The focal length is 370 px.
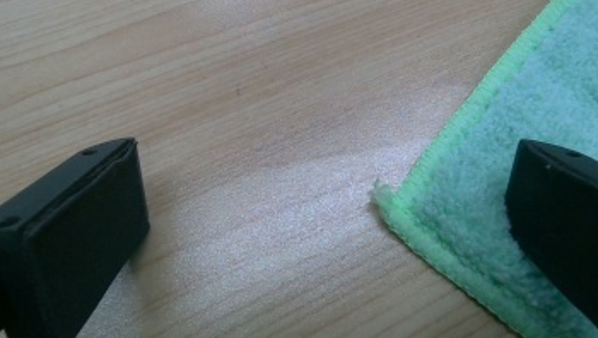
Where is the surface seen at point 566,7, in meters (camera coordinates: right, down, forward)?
(0.087, -0.053, 0.118)

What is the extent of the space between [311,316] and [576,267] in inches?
2.18

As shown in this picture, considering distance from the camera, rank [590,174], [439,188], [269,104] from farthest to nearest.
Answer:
[269,104] > [439,188] > [590,174]

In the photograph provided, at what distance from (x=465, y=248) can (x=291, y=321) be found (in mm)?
45

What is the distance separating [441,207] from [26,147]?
0.366ft

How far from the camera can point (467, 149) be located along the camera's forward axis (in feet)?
0.299

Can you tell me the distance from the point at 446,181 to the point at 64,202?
0.259 feet

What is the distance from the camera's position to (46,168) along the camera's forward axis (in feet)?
0.331

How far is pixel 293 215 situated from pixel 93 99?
69 millimetres

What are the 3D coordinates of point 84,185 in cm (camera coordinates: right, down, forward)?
(-3.8, 0.3, 6.6)

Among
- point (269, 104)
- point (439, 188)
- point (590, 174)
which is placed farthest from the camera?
point (269, 104)

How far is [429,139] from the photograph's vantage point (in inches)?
4.16

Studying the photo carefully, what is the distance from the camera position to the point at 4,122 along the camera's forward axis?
0.347 feet

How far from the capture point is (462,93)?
0.366 ft

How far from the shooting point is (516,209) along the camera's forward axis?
0.272 feet

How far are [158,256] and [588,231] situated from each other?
0.301 ft

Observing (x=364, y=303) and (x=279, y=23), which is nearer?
(x=364, y=303)

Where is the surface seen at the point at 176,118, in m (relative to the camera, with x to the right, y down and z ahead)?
(-0.035, -0.015, 0.107)

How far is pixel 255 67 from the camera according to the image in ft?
0.373

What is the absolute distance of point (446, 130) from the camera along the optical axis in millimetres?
96

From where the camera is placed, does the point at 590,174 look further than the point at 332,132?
No

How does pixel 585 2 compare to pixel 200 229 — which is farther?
pixel 585 2

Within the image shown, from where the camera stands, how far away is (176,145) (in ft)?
0.341
